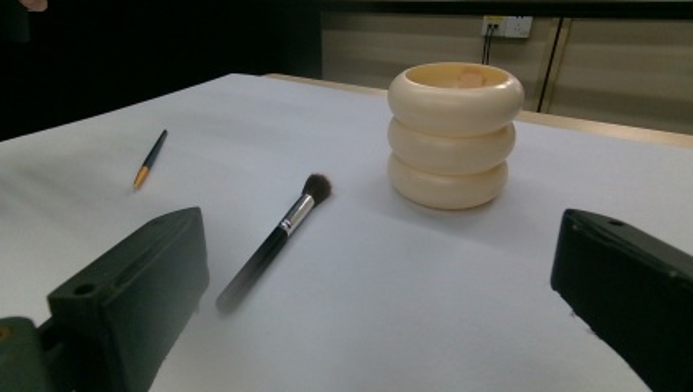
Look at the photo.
Distance of the point at [363, 334] relative to the point at [451, 154]? Give it in millimetres. Tell me briefly.
Roughly 142 millimeters.

How far is the brush at [278, 237] from me, looking through this camera? Give it in millimetres. Answer in a sentence.
I'd say 260 millimeters.

Compute the depth of the point at [471, 302] in camera coordinates. Give it in millimetres. Tell me briefly.
213 millimeters.

Which of the point at [143, 211] and the point at [201, 87] is at the greater distance from the camera? Answer in a sentence.
The point at [201, 87], it's more distant.

When you look at this photo, can you tell me which of the two, the point at [651, 77] or the point at [363, 334], is positioned farther away from the camera that took it? Tell me briefly.
The point at [651, 77].

Straight-line distance, the brush at [278, 237] to the point at [201, 87]? Give it in millimetres. Answer in a sentence.
The distance is about 491 millimeters.

